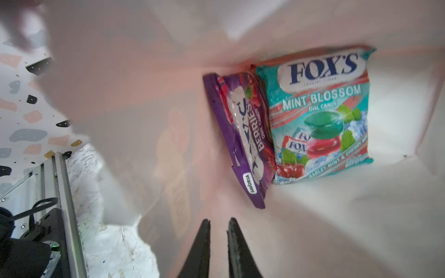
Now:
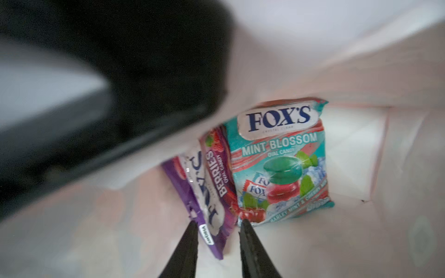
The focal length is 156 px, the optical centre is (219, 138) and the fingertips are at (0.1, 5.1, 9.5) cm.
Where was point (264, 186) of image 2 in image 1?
[305, 141]
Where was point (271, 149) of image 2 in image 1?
[312, 103]
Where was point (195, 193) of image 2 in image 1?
[241, 139]
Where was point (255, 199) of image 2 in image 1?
[294, 155]
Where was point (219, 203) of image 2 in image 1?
[258, 156]
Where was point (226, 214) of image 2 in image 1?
[265, 168]
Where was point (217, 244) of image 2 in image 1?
[260, 193]
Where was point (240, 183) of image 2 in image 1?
[279, 139]
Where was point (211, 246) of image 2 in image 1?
[253, 195]
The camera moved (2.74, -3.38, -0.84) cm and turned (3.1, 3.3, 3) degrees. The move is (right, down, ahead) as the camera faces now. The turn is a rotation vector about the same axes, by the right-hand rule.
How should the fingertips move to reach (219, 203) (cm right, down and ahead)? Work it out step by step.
In image 1: (258, 156)
Lens distortion: small, but non-square pixels can throw off triangulation
Depth by eye: about 15.2 cm
Right of the camera: about 0.1 cm
Down from the camera: about 5.9 cm
From the fingertips = (right, down, depth) - fingertips = (0.1, 5.9, 15.2) - (0.1, 5.1, 9.5) = (0.0, 0.8, 5.7) cm
Between the fingers? no
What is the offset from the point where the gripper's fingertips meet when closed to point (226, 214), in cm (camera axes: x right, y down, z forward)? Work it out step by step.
In image 1: (265, 168)
Lens distortion: small, but non-square pixels can throw off triangulation
Depth by eye: about 15.6 cm
Right of the camera: about 0.7 cm
Down from the camera: about 7.1 cm
From the fingertips = (right, down, depth) - fingertips = (0.7, 7.1, 15.6) - (0.1, 5.1, 9.5) = (0.6, 2.0, 6.1) cm
Between the fingers? no
